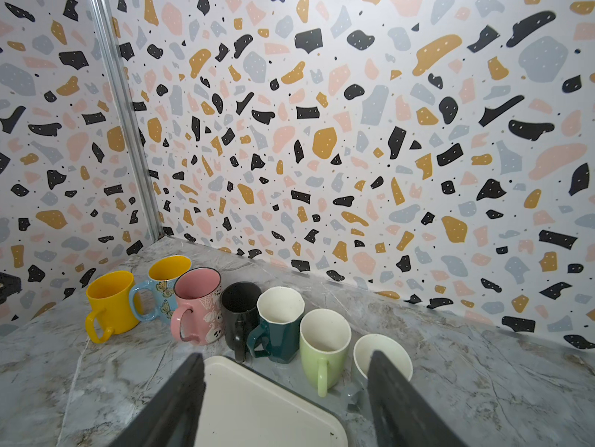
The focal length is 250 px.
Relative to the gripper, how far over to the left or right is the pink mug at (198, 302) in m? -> 0.153 meters left, roughly.
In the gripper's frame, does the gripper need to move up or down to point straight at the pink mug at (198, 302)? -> Shift down.
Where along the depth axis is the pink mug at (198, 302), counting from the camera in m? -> Close to 0.443 meters.
